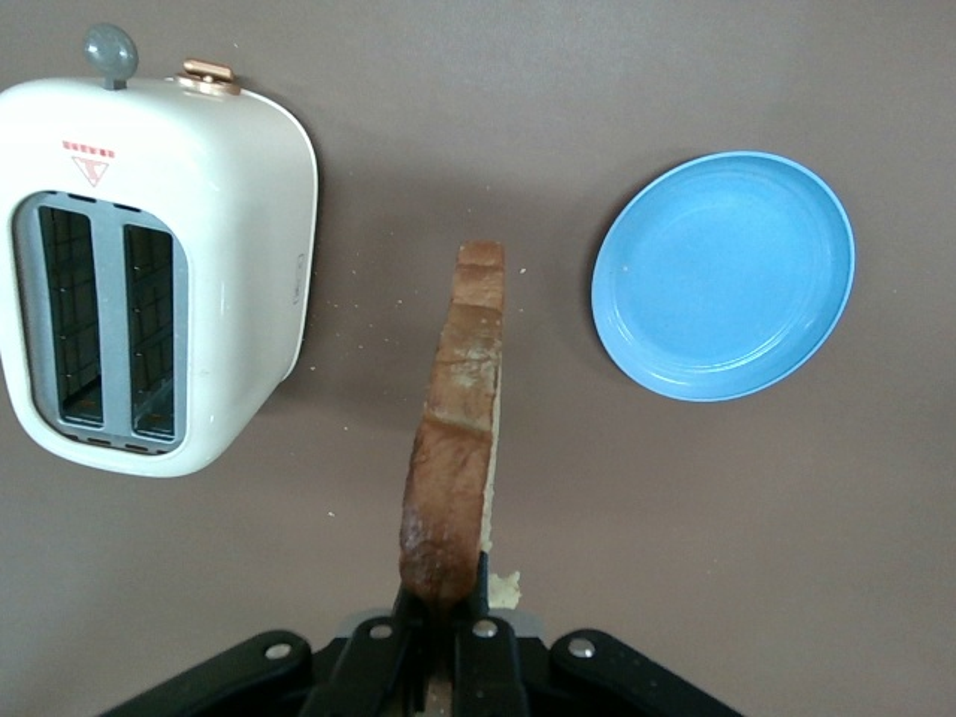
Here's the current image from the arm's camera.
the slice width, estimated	0.02 m
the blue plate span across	0.20 m
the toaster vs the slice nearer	the slice
